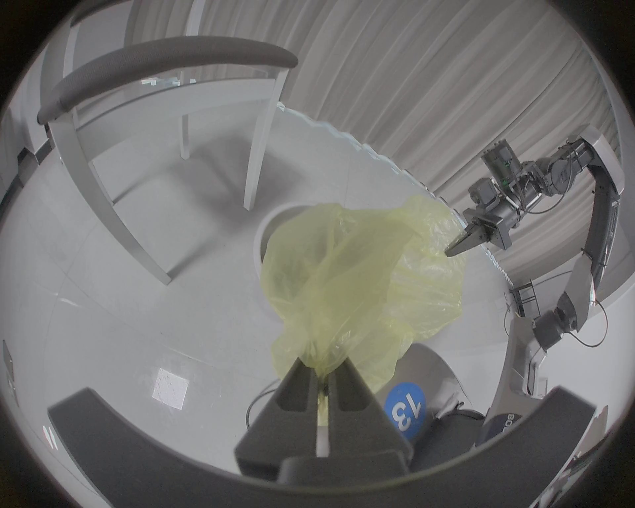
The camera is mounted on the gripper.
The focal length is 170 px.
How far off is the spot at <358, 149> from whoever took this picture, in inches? 43.7 inches
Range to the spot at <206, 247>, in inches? 16.9 inches
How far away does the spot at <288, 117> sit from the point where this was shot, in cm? 96.7 centimetres
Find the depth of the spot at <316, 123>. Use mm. 1064 millimetres
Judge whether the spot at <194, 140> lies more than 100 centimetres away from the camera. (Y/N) N
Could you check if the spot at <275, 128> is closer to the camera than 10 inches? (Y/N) N
